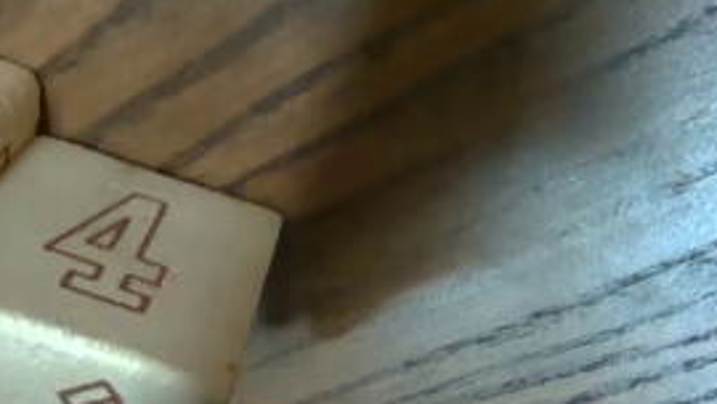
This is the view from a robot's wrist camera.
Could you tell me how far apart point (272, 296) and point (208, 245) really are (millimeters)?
19 millimeters
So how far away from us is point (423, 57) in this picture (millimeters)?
89 millimeters
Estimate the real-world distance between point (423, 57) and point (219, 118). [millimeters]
24 millimeters
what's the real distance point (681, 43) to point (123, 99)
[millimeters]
59 millimeters
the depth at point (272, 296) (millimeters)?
107 millimeters
